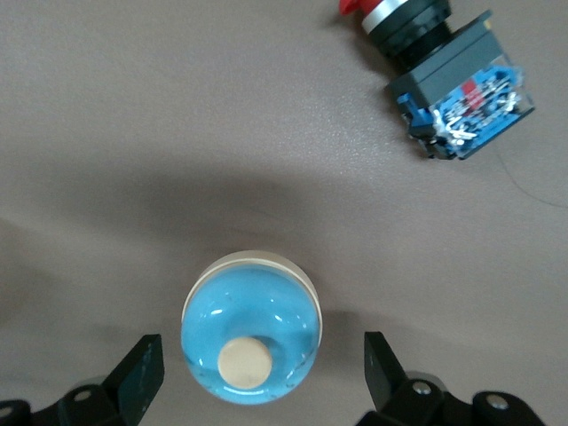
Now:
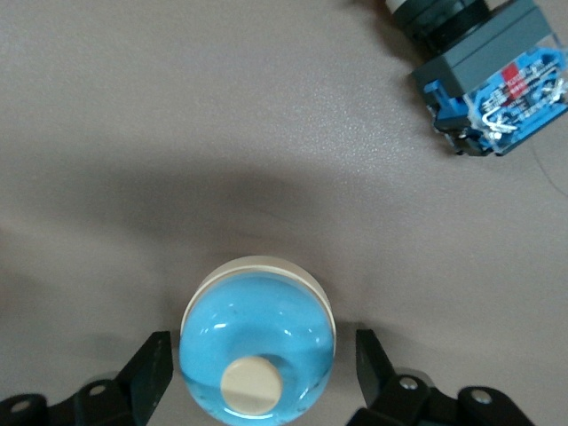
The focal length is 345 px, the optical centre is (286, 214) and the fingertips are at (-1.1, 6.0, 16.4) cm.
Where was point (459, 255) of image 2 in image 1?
[433, 248]
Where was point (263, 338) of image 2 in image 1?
[255, 322]
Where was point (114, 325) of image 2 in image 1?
[121, 314]
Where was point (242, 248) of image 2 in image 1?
[237, 243]
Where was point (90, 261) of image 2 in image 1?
[98, 256]
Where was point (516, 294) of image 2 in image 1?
[485, 284]
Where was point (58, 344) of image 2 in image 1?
[70, 333]
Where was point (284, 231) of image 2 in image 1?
[275, 228]
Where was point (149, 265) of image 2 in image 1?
[152, 260]
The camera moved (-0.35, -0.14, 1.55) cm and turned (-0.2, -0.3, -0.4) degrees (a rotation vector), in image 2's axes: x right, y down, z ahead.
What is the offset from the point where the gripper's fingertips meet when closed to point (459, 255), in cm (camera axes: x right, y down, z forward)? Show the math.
In image 1: (433, 248)
Lens distortion: small
With the camera's turn undone = (433, 248) rotated by (0.2, 0.3, 0.4) degrees = (435, 248)
Parallax in x = 435 - 459 = -24 px
Pixels from centre = 435 - 286 = 149 px
Depth = (focal length × move right - pixels from centre × move ahead) / parallax = (345 × (-0.35) - 149 × 1.55) / (-24) = (-120.75 - 230.95) / (-24) = -351.7 / (-24) = 14.7 cm
Right of the camera = (x - centre x) × depth / focal length = (459 - 286) × 14.7 / 345 = 7.4 cm
Down from the camera = (y - centre y) × depth / focal length = (255 - 214) × 14.7 / 345 = 1.7 cm
From the fingertips = (right, down, depth) - fingertips = (7.4, 1.7, 14.7) - (-1.1, 6.0, 16.4) = (8.5, -4.3, -1.7) cm
Is that point where the fingertips would close? no
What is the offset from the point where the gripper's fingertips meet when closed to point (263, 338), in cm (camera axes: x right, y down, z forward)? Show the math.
In image 1: (255, 322)
Lens distortion: small
With the camera's turn undone = (255, 322) rotated by (0.2, 0.3, 0.4) degrees = (256, 320)
Parallax in y = 320 - 338 = -18 px
Pixels from centre = 320 - 214 = 106 px
Depth = (focal length × move down - pixels from centre × move ahead) / parallax = (345 × (-0.14) - 106 × 1.55) / (-18) = (-48.3 - 164.3) / (-18) = -212.6 / (-18) = 11.8 cm
Right of the camera = (x - centre x) × depth / focal length = (263 - 286) × 11.8 / 345 = -0.8 cm
Down from the camera = (y - centre y) × depth / focal length = (338 - 214) × 11.8 / 345 = 4.2 cm
From the fingertips = (right, down, depth) - fingertips = (-0.8, 4.2, 11.8) - (-1.1, 6.0, 16.4) = (0.3, -1.8, -4.6) cm
Is that point where the fingertips would close? no
